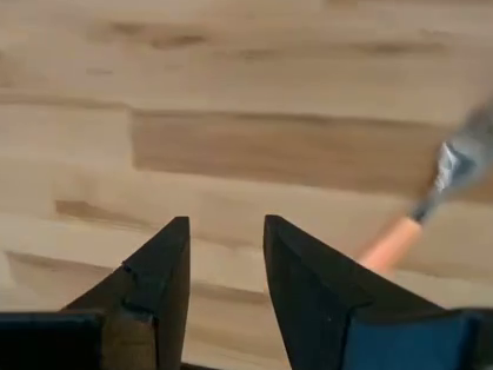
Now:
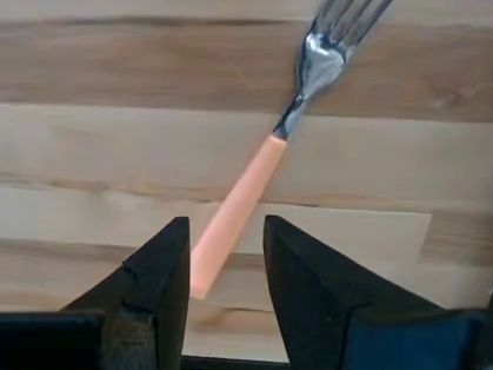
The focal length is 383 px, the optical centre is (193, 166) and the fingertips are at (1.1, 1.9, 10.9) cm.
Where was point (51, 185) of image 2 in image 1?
[196, 238]
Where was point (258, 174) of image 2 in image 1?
[390, 248]
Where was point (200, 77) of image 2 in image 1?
[343, 164]
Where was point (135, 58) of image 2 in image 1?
[287, 145]
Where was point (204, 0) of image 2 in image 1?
[356, 104]
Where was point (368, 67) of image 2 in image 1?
out of view
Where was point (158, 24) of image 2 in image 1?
[312, 121]
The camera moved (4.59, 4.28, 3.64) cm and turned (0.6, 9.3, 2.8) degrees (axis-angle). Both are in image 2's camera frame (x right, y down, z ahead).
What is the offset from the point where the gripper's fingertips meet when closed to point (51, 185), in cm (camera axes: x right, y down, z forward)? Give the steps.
Match in image 1: (196, 238)
Lens distortion: small
With the camera's turn undone = (196, 238) rotated by (-0.6, -9.3, -2.8) degrees = (137, 244)
Shift in x = 137 - 51 = 86 px
Pixels from centre = 137 - 193 = -56 px
Depth = (focal length * move right - pixels from centre * move ahead) / shift = (383 * 4.59 - (-56) * 3.64) / 86 = (1757.97 - (-203.84)) / 86 = 1961.81 / 86 = 22.8 cm
Right of the camera = (x - centre x) * depth / focal length = (51 - 193) * 22.8 / 383 = -8.5 cm
Down from the camera = (y - centre y) * depth / focal length = (185 - 166) * 22.8 / 383 = 1.1 cm
Offset = (right, down, depth) - fingertips = (-8.5, 1.1, 22.8) - (1.1, 1.9, 10.9) = (-9.6, -0.8, 11.9) cm
Between the fingers? no
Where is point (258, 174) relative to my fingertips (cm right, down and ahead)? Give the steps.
Match in image 1: (390, 248)
Lens distortion: small
With the camera's turn undone = (390, 248) rotated by (-0.6, -9.3, -2.8) degrees = (321, 239)
Shift in y = 239 - 174 = 65 px
Pixels from centre = 239 - 166 = 73 px
Depth = (focal length * move down - pixels from centre * move ahead) / shift = (383 * 4.28 - 73 * 3.64) / 65 = (1639.24 - 265.72) / 65 = 1373.52 / 65 = 21.1 cm
Right of the camera = (x - centre x) * depth / focal length = (258 - 193) * 21.1 / 383 = 3.6 cm
Down from the camera = (y - centre y) * depth / focal length = (174 - 166) * 21.1 / 383 = 0.4 cm
Offset = (right, down, depth) - fingertips = (3.6, 0.4, 21.1) - (1.1, 1.9, 10.9) = (2.5, -1.5, 10.2) cm
Between the fingers? no
